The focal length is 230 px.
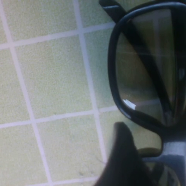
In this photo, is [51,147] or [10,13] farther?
[51,147]

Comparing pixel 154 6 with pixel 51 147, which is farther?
pixel 51 147

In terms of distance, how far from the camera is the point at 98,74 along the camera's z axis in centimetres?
14.7

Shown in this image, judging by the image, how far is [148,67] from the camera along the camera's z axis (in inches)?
5.75

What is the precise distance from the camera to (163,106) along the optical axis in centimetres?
15.2

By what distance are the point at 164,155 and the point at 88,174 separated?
55 millimetres

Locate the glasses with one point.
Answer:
[160,85]

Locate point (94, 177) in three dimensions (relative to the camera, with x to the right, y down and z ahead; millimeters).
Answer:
(1, 60, 168)

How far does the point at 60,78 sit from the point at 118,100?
0.04 meters

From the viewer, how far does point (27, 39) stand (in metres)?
0.14

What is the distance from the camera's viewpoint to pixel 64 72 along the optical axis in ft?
0.48

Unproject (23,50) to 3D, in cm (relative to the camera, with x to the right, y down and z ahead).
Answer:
(-4.2, -2.5, 14.2)

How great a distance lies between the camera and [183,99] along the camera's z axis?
14.8cm

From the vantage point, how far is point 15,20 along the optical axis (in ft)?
0.45

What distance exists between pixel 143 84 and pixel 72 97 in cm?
4.5

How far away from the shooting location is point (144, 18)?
0.453 feet

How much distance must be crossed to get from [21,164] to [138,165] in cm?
11.0
